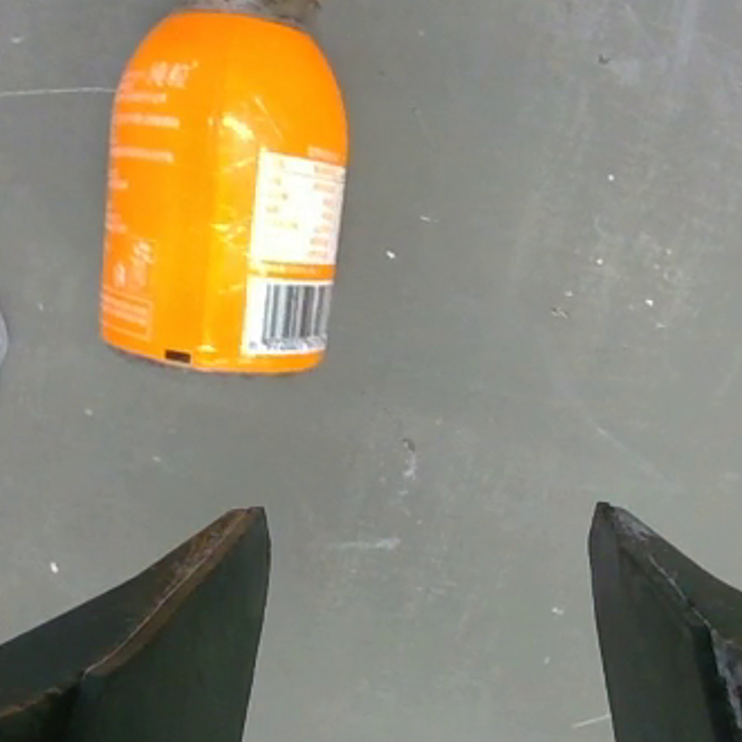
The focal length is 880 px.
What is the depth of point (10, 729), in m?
0.065
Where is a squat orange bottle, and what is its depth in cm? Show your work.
Position in the image: (232, 124)
Opposite edges: (110, 132), (345, 148)
Apparent size = sqrt((345 - 110)^2 + (148 - 132)^2) = 236 px
Actual size: about 5.8 cm
Depth = focal length * actual size / apparent size = 880 * 5.8 / 236 = 21.6 cm
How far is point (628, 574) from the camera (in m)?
0.123
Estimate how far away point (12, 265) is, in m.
0.286
